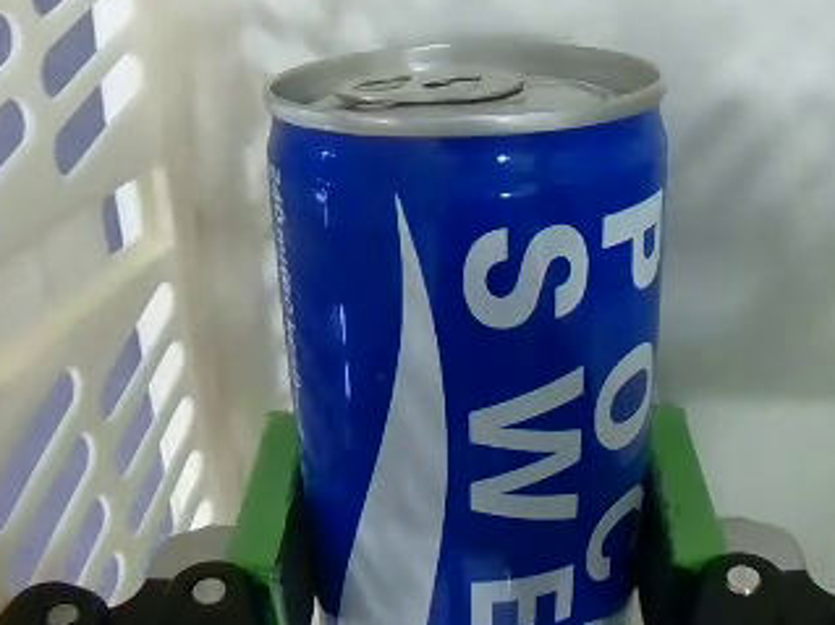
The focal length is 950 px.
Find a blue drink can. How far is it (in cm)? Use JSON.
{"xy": [469, 189], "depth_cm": 9.9}
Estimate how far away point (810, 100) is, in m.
0.140
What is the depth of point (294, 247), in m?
0.111
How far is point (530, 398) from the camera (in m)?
0.105
